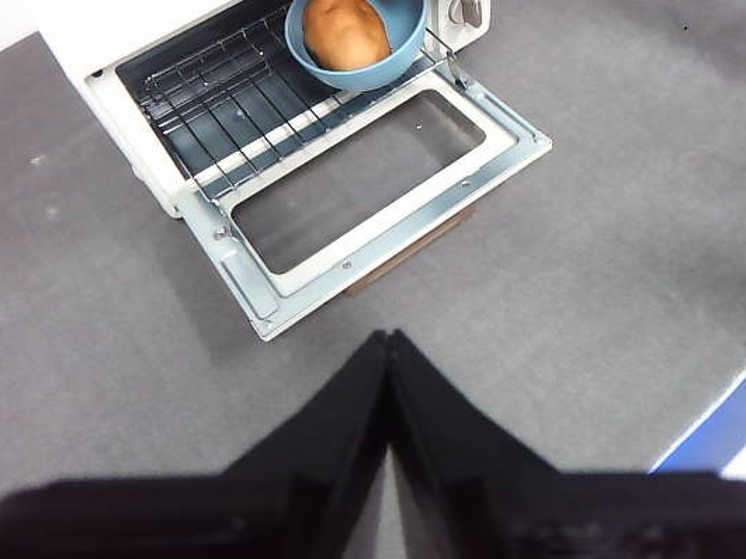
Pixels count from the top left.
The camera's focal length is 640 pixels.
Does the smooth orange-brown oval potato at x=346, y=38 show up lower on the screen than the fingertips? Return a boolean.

False.

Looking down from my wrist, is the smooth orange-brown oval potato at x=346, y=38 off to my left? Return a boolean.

True

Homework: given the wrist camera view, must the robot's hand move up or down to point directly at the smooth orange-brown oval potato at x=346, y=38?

Up, in the image.

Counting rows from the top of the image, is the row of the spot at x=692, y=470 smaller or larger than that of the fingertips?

The row number is larger for the spot at x=692, y=470.

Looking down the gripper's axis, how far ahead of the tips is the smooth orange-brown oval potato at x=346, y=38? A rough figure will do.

0.44 metres or so.

